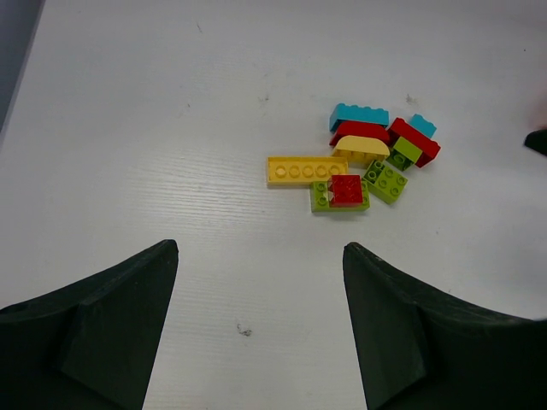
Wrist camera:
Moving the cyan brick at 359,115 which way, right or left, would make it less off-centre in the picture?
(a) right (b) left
b
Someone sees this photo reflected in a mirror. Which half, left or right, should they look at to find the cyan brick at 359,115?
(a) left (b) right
a
